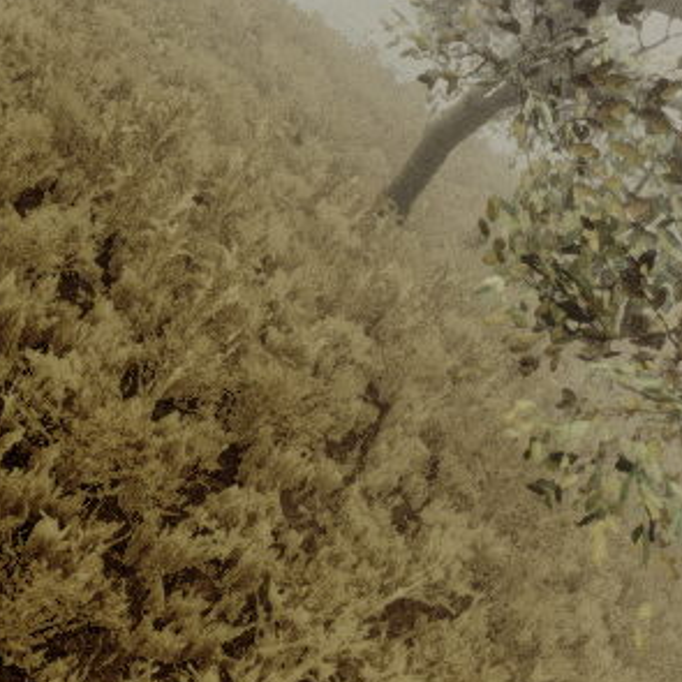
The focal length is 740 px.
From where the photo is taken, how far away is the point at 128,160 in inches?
230

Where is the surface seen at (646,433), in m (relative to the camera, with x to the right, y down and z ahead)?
(1.74, 0.51, 4.30)

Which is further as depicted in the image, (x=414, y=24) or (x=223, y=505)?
(x=414, y=24)

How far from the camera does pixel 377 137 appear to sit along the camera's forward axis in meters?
11.4

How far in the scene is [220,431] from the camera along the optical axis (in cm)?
483

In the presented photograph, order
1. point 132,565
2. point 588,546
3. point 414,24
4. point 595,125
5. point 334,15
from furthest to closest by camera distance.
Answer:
point 414,24, point 334,15, point 588,546, point 595,125, point 132,565

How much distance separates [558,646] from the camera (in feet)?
18.5

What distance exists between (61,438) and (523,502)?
12.3 feet

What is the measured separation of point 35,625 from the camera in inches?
118

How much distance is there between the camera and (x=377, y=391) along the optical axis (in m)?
6.86

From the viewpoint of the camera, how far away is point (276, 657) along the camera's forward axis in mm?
3912

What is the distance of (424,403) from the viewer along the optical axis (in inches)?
251

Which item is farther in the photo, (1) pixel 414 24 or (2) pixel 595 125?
(1) pixel 414 24

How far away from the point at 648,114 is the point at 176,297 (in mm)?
3567

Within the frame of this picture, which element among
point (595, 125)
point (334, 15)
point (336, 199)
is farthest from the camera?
point (334, 15)

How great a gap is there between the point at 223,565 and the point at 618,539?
4.50 metres

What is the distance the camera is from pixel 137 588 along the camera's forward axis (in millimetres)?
3967

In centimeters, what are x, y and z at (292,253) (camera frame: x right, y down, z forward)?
(-47, -86, 696)

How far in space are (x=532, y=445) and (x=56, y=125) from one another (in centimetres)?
478

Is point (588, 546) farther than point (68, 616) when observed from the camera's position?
Yes

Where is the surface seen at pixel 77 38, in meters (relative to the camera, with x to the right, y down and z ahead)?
(-2.36, -2.73, 6.41)

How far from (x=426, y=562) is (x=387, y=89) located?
1092 cm

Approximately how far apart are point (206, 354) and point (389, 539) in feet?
5.76
